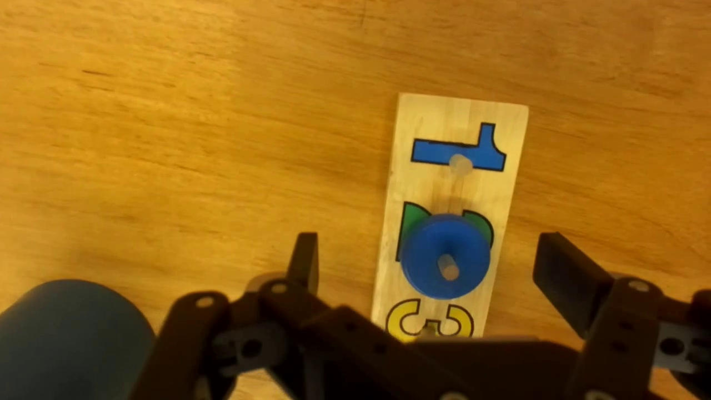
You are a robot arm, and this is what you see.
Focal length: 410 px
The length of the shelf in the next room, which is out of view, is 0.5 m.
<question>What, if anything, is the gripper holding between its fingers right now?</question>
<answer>Nothing</answer>
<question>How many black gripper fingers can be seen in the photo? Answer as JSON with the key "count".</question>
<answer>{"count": 2}</answer>
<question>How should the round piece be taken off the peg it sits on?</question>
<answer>Grip it by its sides and lift it straight along the peg until it comes free.</answer>
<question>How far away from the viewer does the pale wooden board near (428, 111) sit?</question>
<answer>6.7 inches.</answer>
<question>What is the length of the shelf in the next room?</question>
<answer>The shelf in the next room is 0.5 m long.</answer>
